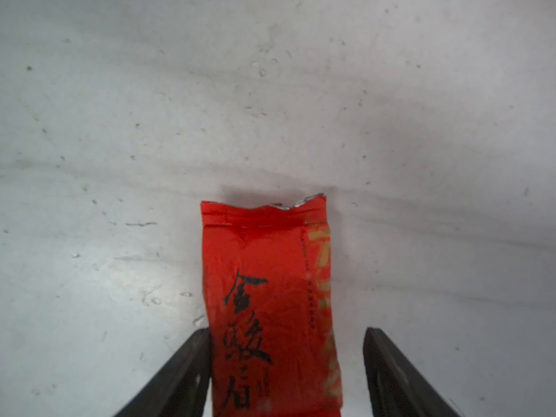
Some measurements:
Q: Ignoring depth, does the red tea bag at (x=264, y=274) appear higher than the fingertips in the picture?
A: yes
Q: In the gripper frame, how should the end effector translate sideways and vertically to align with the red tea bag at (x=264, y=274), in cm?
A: left 1.0 centimeters / up 2.8 centimeters
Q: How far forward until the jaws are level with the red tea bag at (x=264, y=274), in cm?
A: 0.5 centimeters
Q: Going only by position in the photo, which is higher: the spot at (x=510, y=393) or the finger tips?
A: the finger tips
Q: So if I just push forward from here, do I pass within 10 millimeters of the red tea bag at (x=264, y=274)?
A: no
